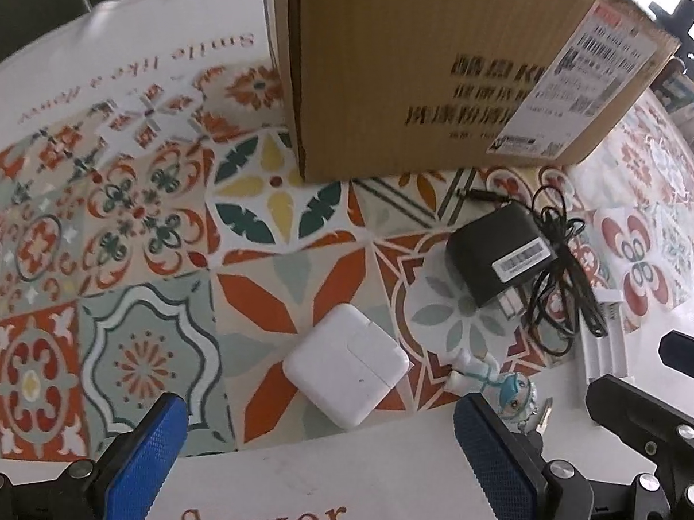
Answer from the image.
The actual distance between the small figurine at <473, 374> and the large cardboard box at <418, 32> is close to 15.9 centimetres.
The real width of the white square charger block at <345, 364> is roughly 4.4 centimetres.
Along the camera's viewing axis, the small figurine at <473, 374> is 16.3 centimetres out.
